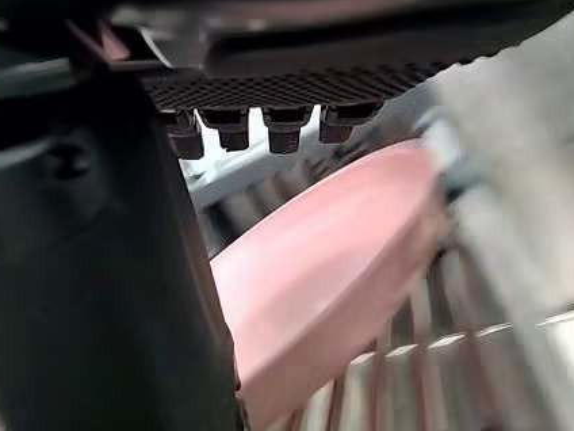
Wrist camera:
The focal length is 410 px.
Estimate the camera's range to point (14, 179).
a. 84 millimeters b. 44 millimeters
b
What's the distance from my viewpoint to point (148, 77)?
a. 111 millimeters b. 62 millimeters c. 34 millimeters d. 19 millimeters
b
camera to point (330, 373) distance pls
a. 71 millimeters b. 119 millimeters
b
